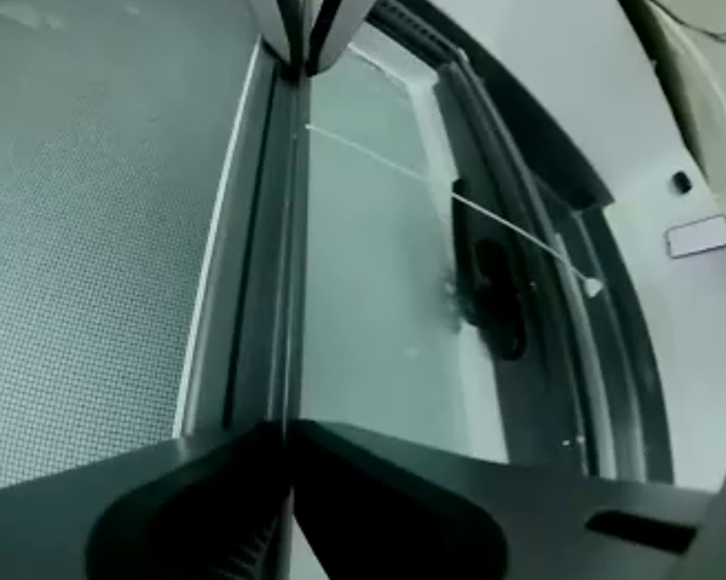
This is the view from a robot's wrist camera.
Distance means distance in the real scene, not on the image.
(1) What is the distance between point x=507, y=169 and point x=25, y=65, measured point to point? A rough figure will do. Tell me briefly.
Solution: It comes to 44 cm.
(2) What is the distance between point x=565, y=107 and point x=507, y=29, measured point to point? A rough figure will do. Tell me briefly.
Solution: It comes to 24 cm.
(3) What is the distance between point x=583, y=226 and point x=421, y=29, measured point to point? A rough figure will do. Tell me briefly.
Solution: It comes to 75 cm.
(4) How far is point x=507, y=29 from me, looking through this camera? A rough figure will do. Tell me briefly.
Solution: The depth is 49 cm.
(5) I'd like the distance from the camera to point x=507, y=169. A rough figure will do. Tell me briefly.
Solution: Depth: 36 cm.
